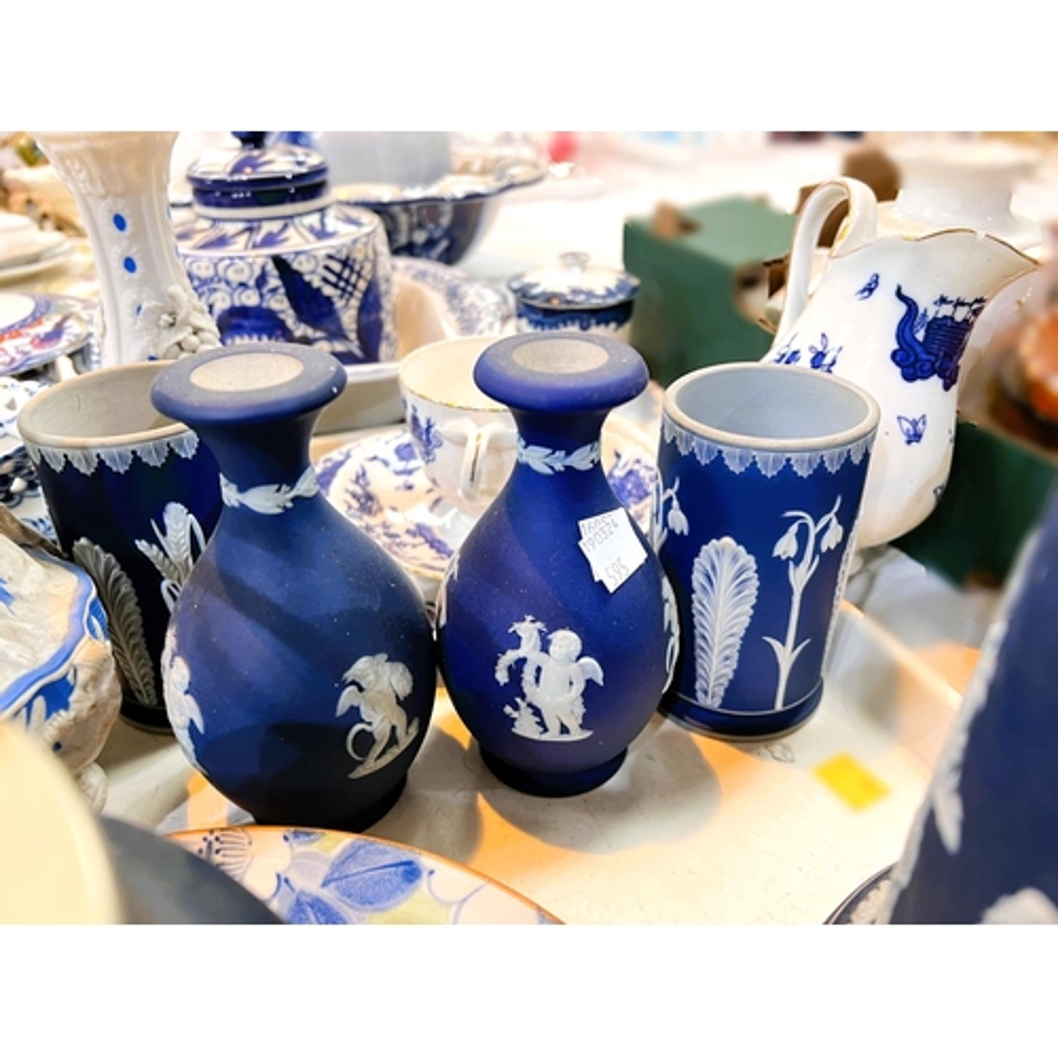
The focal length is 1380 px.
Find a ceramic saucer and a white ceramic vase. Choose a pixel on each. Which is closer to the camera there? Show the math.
Ceramic saucer: at (356, 881), depth ≈ 39.8 cm
White ceramic vase: at (132, 242), depth ≈ 51.7 cm
Comparison: 39.8 < 51.7
Answer: ceramic saucer
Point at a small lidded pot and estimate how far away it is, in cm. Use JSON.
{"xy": [286, 254], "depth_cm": 60.1}
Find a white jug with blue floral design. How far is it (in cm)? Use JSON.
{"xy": [891, 335], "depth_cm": 47.9}
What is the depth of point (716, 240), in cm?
62.7
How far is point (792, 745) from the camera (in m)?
0.493
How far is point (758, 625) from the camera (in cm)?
46.3
